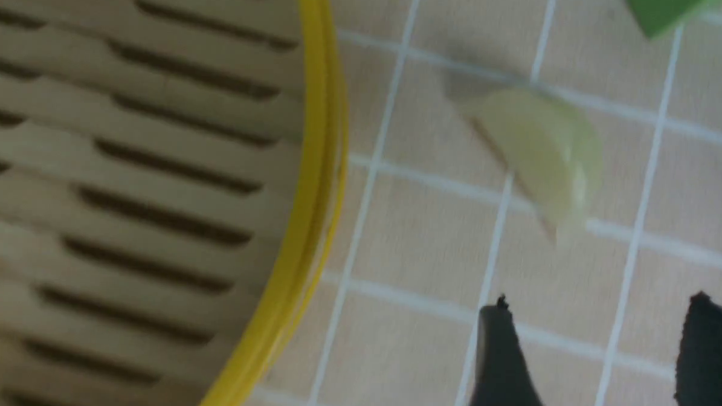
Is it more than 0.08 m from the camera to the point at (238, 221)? yes
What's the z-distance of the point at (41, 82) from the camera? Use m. 0.173 m
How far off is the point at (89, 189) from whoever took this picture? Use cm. 16.8 cm
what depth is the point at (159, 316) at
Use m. 0.162 m
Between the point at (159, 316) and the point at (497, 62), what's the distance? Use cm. 14.3 cm
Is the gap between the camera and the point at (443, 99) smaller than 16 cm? no
